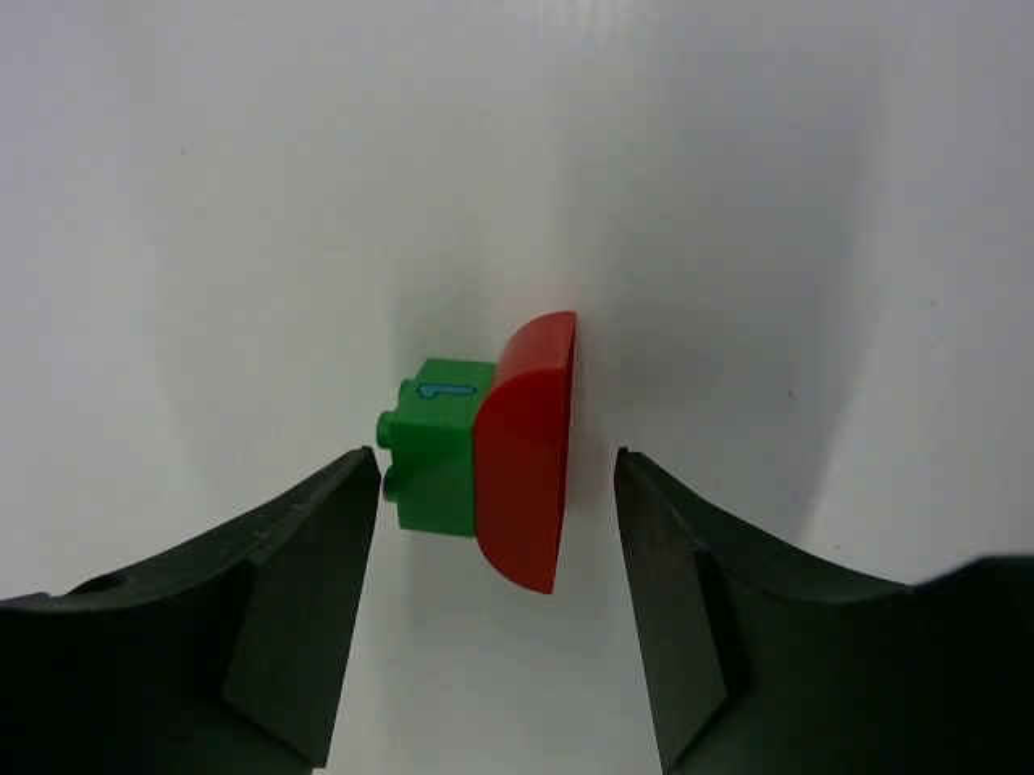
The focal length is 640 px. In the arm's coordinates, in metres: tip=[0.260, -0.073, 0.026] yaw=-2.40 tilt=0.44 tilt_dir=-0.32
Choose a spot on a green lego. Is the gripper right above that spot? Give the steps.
Green lego: pixel (428, 435)
Where the gripper would land: (494, 467)
Offset right in the picture ≈ -0.012 m
Offset up in the picture ≈ 0.012 m
Picture right, in the arm's axes = (cos(yaw), sin(yaw)) = (cos(-2.40), sin(-2.40)) = (-0.737, -0.675)
Picture up, in the arm's axes = (-sin(yaw), cos(yaw)) = (0.675, -0.737)
Move = offset right × picture right + offset up × picture up = -0.012 × (-0.737, -0.675) + 0.012 × (0.675, -0.737) = (0.017, -0.001) m
Goal = tip + move = (0.260, -0.073) + (0.017, -0.001) = (0.277, -0.074) m
Length of the move = √(0.017² + (-0.001)²) = 0.017 m
Lined up (within 0.02 m)? 0.017 < 0.02, so yes
